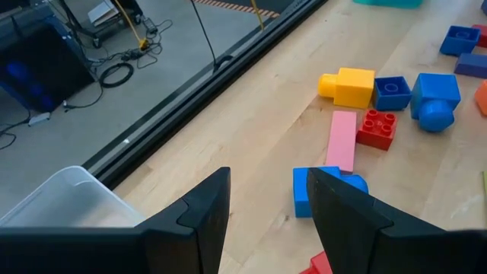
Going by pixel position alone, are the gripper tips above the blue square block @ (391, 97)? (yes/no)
No.
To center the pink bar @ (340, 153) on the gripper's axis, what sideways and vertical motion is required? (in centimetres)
Move the gripper 7.8 centimeters right and 3.5 centimeters down.
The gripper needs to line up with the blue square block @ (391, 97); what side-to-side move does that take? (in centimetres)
Should be 14.2 centimeters right.
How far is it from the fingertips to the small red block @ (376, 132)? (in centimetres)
17.4 centimeters in a straight line.
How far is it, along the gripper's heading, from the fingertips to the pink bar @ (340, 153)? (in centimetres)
Something like 11.6 centimeters.
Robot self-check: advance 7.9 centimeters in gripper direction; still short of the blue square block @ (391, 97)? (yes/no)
yes
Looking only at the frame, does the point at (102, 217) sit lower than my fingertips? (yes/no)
Yes.
